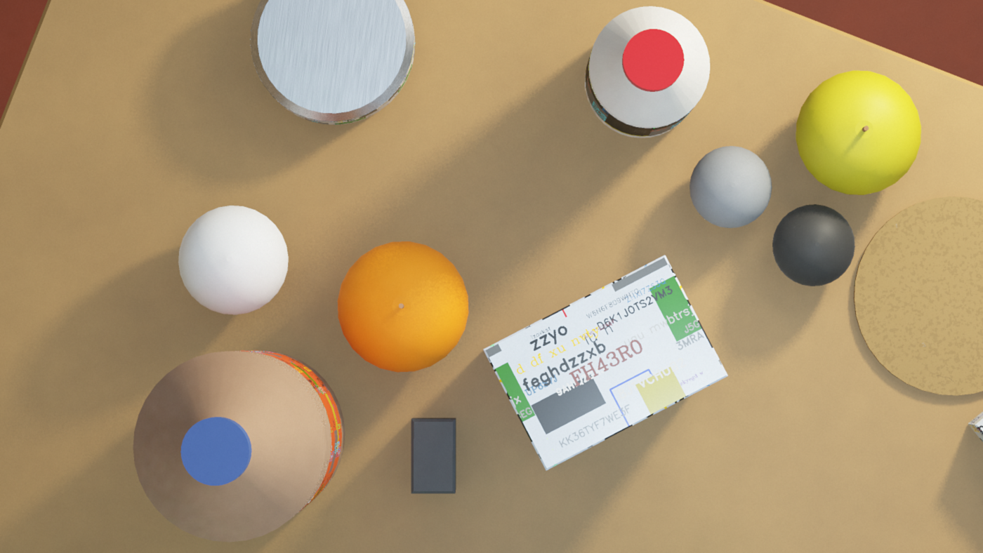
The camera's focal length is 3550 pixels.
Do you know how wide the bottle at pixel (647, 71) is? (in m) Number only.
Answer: 0.06
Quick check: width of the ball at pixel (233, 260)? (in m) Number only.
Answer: 0.06
